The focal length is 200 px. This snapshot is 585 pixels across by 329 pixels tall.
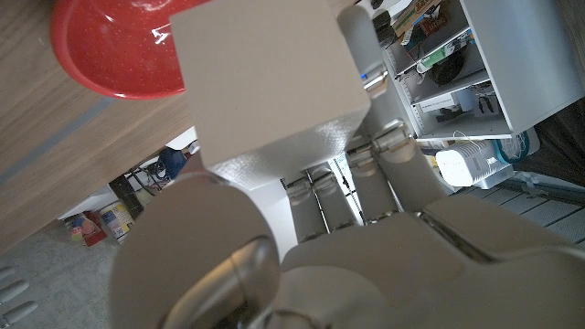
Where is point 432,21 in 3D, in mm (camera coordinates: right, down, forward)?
(1130, -1143, 1644)

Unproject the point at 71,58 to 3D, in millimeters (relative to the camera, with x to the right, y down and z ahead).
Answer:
(-155, -75, 142)

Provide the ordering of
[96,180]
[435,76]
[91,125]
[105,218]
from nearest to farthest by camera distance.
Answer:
[91,125] < [96,180] < [105,218] < [435,76]

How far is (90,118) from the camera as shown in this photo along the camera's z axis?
29.1cm

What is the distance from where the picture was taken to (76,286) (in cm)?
85.3

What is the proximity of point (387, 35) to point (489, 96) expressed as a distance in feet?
5.104

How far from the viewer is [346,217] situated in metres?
0.120

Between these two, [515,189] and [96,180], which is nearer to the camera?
[96,180]

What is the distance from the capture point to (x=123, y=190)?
63.1 cm

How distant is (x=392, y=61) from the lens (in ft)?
6.373

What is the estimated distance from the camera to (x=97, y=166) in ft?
1.455

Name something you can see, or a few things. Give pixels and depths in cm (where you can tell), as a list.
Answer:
- pale cube (265, 78)
- bowl (110, 55): 18.5 cm

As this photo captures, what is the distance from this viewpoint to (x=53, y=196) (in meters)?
0.451

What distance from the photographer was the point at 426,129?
2.063 m

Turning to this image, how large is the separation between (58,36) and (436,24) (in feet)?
7.435

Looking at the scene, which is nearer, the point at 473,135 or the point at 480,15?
the point at 480,15

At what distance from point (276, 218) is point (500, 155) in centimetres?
202.4

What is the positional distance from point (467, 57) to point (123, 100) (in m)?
2.317
